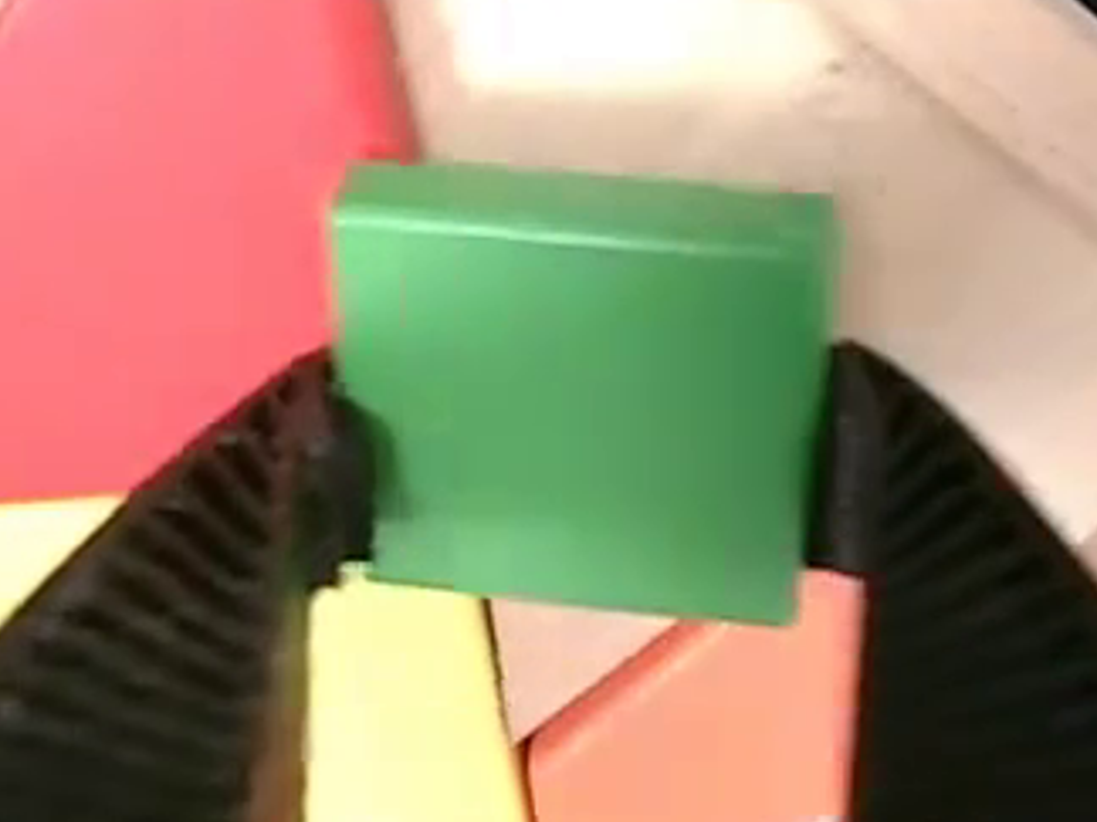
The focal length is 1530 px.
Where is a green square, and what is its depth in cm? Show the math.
Location: (584, 356)
Edge pixels: (338, 364), (816, 412)
Span in the image = sqrt((816 - 338)**2 + (412 - 364)**2) = 480 px
Actual span ~ 3.8 cm
Distance from the camera = focal length * actual span / span in the image = 1530 * 3.8 / 480 = 12.1 cm
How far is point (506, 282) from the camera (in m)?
0.115
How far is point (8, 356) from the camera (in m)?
0.133
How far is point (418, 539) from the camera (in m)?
0.129
